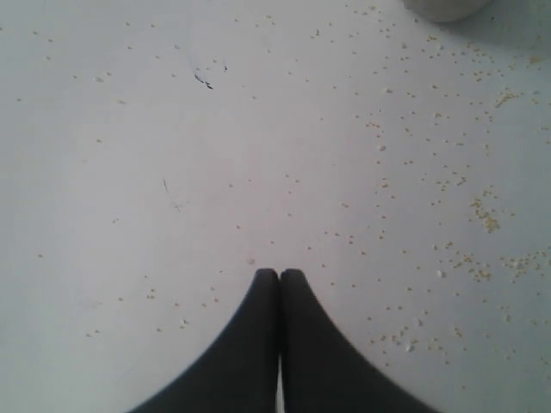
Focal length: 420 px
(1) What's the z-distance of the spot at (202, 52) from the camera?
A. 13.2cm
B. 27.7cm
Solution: B. 27.7cm
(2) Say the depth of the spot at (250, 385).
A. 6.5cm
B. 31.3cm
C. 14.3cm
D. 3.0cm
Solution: A. 6.5cm
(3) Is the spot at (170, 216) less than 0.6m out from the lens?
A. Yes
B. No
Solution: A. Yes
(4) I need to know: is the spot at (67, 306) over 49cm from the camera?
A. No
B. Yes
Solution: A. No
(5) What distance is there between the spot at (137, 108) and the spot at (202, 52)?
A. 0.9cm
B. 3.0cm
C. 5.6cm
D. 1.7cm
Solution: C. 5.6cm
